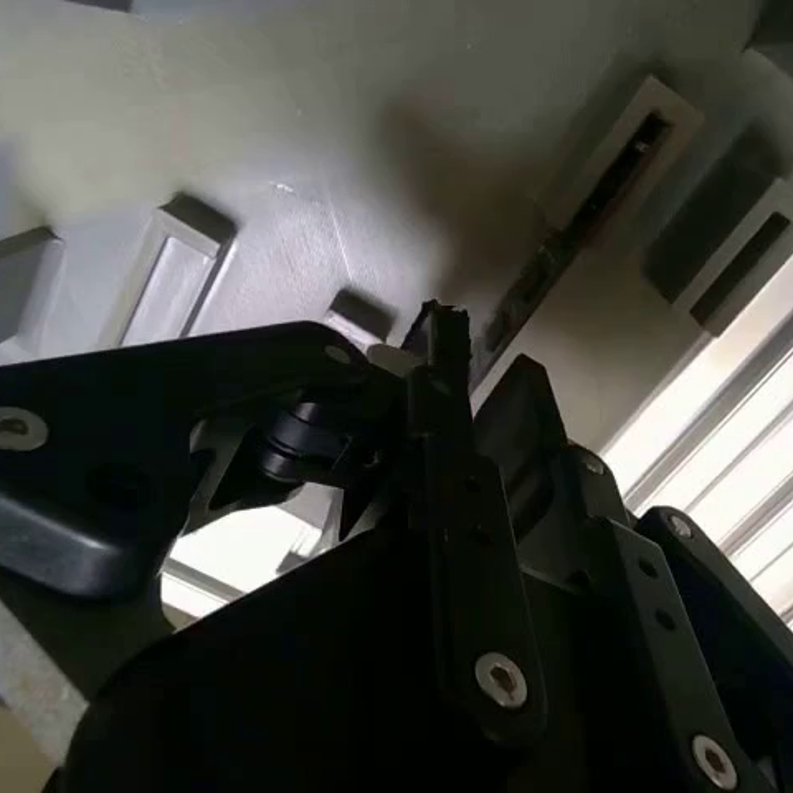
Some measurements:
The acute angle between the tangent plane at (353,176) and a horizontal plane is 0 degrees.
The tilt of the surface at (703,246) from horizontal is 83 degrees.
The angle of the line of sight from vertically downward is 28 degrees.
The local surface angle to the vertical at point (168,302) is 82 degrees.
